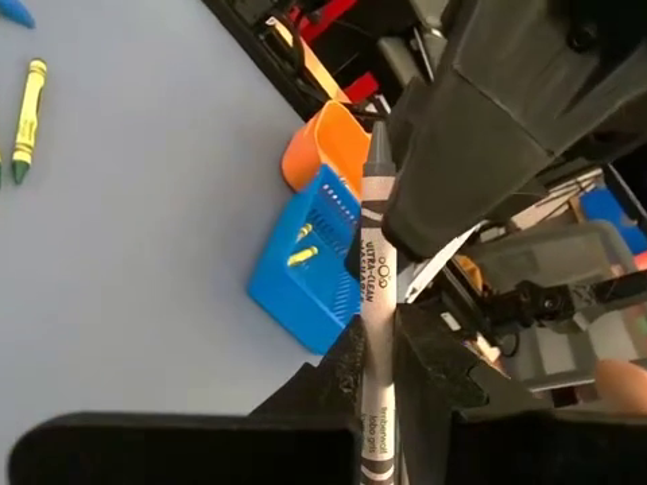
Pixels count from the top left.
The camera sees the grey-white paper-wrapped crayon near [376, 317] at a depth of 0.09m.
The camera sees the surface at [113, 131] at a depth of 0.30m.
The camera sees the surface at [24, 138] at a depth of 0.24m.
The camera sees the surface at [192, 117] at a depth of 0.37m.
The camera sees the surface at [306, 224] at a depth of 0.43m.
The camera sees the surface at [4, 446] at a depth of 0.19m.
